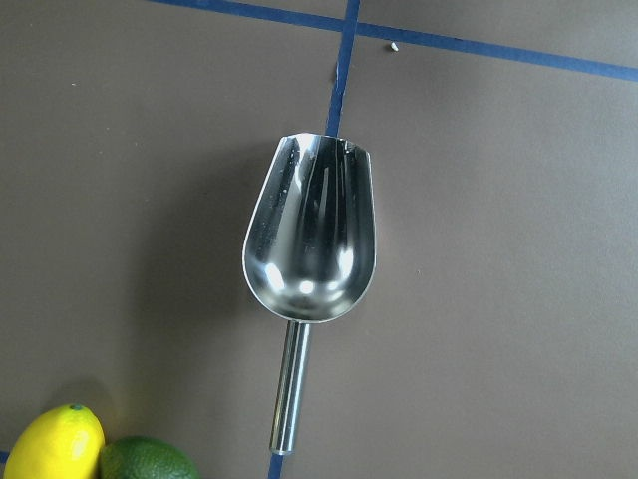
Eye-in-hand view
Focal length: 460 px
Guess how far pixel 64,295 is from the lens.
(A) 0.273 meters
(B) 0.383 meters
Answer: (B)
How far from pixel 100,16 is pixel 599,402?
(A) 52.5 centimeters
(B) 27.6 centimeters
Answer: (A)
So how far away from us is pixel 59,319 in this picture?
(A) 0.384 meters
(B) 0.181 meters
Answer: (A)
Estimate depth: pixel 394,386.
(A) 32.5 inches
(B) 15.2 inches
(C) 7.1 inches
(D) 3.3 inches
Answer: (B)
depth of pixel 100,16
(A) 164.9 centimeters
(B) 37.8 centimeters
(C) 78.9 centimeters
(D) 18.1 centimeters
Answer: (B)
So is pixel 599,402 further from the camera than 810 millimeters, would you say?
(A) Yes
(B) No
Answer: (B)
